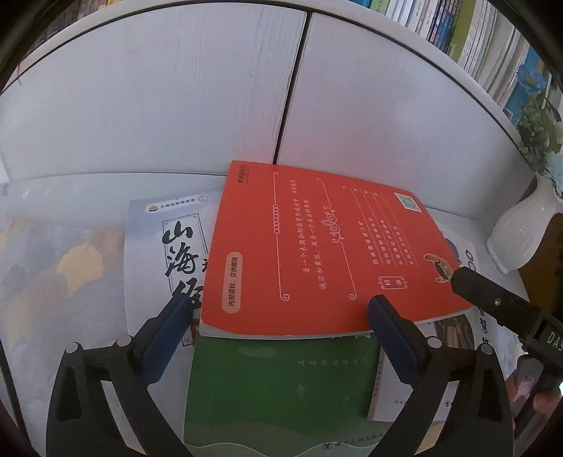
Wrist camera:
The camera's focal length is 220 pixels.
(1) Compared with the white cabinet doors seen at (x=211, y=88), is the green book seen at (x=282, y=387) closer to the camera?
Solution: yes
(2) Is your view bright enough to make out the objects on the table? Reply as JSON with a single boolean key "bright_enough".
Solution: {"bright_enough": true}
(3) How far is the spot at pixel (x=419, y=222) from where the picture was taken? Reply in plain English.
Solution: 18.9 centimetres, roughly.
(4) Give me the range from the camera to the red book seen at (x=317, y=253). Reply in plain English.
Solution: The depth is 13.5 centimetres.
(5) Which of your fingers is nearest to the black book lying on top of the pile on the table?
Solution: The book on top of the pile is red, not black, and your right finger is over its lower edge while the left one is beside it.
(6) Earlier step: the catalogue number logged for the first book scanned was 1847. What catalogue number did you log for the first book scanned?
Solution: The catalogue number logged for the first book scanned was 1847.
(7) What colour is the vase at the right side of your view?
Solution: The vase is white.
